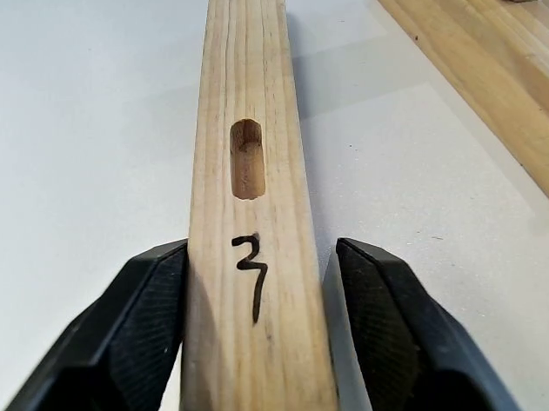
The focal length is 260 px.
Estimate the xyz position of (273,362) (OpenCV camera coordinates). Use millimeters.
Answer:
(0, 42, 68)

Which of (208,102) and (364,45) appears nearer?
(208,102)

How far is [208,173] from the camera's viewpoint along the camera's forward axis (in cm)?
9.9

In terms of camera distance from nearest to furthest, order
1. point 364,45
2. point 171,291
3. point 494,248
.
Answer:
1. point 171,291
2. point 494,248
3. point 364,45

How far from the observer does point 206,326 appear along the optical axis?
0.239 ft

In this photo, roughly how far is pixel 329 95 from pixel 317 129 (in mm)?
25

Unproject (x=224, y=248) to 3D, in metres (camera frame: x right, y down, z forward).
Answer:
(-0.016, 0.014, 0.084)

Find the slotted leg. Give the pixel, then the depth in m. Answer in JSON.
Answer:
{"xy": [244, 100], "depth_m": 0.115}

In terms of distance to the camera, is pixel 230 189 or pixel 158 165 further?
pixel 158 165

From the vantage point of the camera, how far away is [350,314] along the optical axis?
3.33 inches

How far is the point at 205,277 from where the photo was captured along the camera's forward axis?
0.262 feet

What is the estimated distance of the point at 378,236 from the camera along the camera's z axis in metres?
0.109

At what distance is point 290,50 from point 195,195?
84 millimetres

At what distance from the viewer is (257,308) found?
0.074 m

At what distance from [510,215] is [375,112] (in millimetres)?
76

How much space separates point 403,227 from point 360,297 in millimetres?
46

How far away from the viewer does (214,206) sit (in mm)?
92

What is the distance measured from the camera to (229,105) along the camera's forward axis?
0.115m
